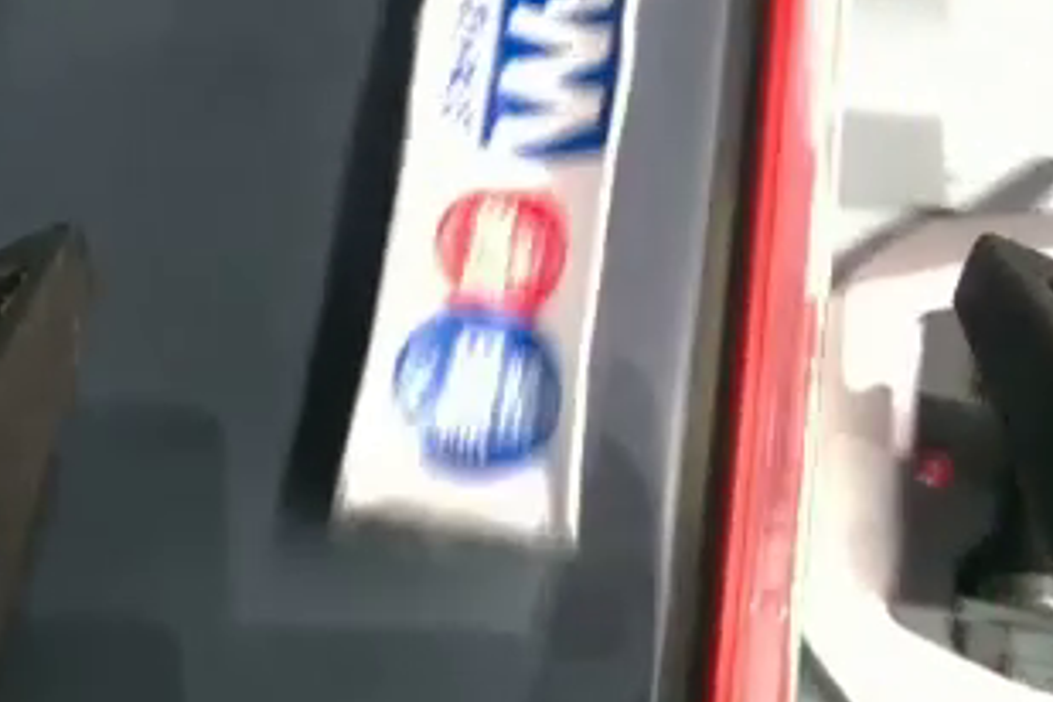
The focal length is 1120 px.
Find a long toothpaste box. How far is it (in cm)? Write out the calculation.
Pixel: (471, 407)
Edges: (408, 100), (618, 127)
Size in the image = √((618 − 408)² + (127 − 100)²) = 212 px
Actual size ≈ 3.3 cm
Distance from the camera = focal length × actual size ÷ size in the image = 1120 × 3.3 ÷ 212 = 17.4 cm
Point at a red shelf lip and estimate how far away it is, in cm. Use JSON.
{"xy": [782, 322], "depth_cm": 20.5}
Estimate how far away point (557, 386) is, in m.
0.162
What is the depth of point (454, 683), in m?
0.190
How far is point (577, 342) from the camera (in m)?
0.164
